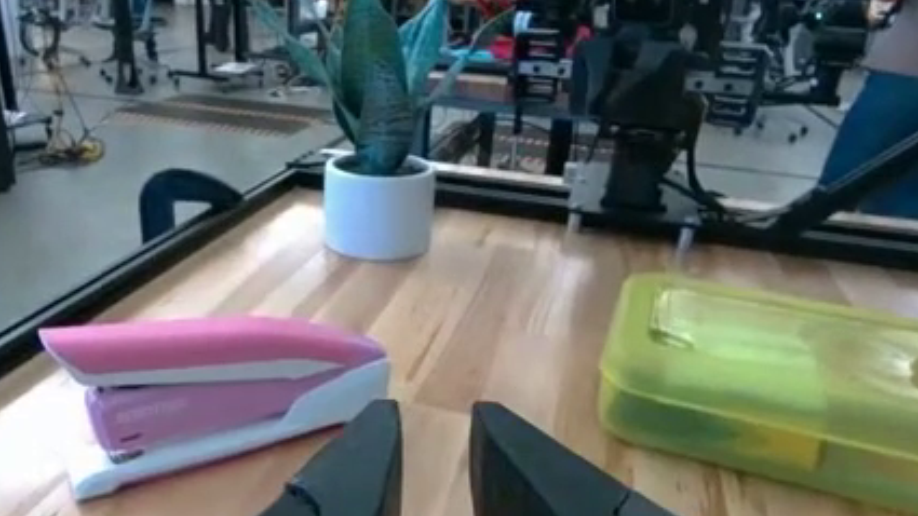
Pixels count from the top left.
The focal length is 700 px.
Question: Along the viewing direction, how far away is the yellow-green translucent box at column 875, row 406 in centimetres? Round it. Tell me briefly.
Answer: The yellow-green translucent box sits 32 cm from the camera.

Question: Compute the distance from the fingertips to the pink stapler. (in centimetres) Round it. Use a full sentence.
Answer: From the fingertips, the distance to the pink stapler comes to 24 cm.

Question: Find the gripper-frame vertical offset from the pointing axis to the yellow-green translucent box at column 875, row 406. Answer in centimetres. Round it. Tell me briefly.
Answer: You'd move 10 cm down.

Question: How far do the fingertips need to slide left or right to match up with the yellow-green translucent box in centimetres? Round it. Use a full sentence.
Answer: The arm's lateral step to align the jaws with the yellow-green translucent box is 22 cm to the right.

